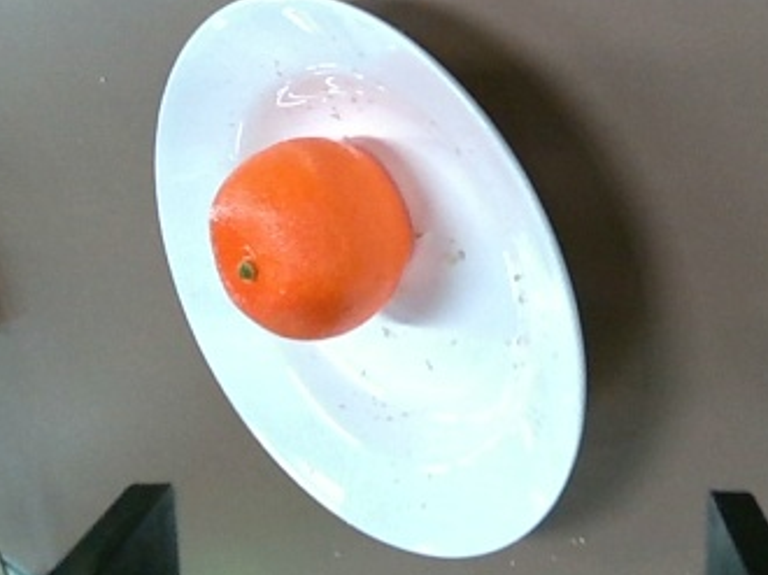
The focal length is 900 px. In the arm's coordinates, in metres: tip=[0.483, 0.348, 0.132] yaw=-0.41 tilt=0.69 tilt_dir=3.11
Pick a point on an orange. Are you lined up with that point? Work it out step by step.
Orange: at (308, 219)
Going straight down, the gripper lands at: (753, 251)
Error right in the picture ≈ -0.136 m
Error up in the picture ≈ -0.005 m, ignoring height (the point only appears above the landing spot because of the viewpoint)
Picture right, in the arm's axes = (cos(yaw), sin(yaw)) = (cos(-0.41), sin(-0.41)) = (0.917, -0.399)
Picture up, in the arm's axes = (-sin(yaw), cos(yaw)) = (0.399, 0.917)
Move = error right × picture right + error up × picture up = -0.136 × (0.917, -0.399) + (-0.005) × (0.399, 0.917) = (-0.127, 0.050) m
Goal = tip + move = (0.483, 0.348) + (-0.127, 0.050) = (0.356, 0.398) m
Length of the move = √((-0.127)² + 0.050²) = 0.136 m
Lined up (within 0.02 m)? 0.136 ≥ 0.02, so no
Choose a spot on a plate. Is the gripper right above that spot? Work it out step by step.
Plate: at (434, 422)
Going straight down, the gripper lands at: (753, 251)
Error right in the picture ≈ -0.125 m
Error up in the picture ≈ -0.107 m
Picture right, in the arm's axes = (cos(yaw), sin(yaw)) = (cos(-0.41), sin(-0.41)) = (0.917, -0.399)
Picture up, in the arm's axes = (-sin(yaw), cos(yaw)) = (0.399, 0.917)
Move = error right × picture right + error up × picture up = -0.125 × (0.917, -0.399) + (-0.107) × (0.399, 0.917) = (-0.157, -0.048) m
Goal = tip + move = (0.483, 0.348) + (-0.157, -0.048) = (0.326, 0.300) m
Length of the move = √((-0.157)² + (-0.048)²) = 0.164 m
Lined up (within 0.02 m)? 0.164 ≥ 0.02, so no
